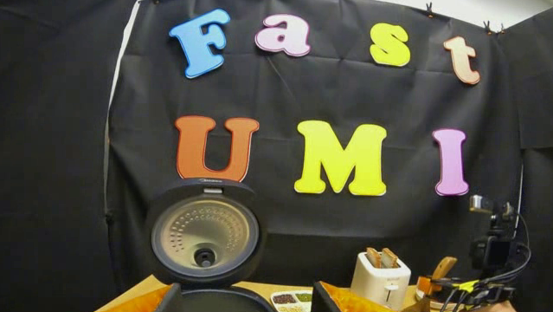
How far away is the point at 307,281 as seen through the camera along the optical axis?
2.807 feet

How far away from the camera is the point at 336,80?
0.958 m

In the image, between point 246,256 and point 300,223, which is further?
point 300,223

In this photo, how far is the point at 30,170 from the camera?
613 millimetres

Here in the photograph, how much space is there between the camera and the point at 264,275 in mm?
846

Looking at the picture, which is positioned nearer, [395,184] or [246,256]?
[246,256]

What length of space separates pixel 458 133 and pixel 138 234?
1.294 m

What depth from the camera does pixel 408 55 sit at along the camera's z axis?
3.170ft

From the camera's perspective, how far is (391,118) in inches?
36.91

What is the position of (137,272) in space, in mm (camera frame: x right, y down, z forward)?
(-538, 512, 887)

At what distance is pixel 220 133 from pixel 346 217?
548 mm

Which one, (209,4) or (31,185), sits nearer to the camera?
(31,185)

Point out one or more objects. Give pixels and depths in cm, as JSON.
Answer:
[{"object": "toaster", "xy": [382, 281], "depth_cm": 55.7}]

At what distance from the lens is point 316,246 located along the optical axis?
879mm

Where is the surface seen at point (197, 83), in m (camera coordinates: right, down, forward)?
(-0.290, -0.310, 0.973)

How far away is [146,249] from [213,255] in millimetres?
129

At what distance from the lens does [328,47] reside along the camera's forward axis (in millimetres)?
976

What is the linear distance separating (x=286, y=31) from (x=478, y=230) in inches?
44.82
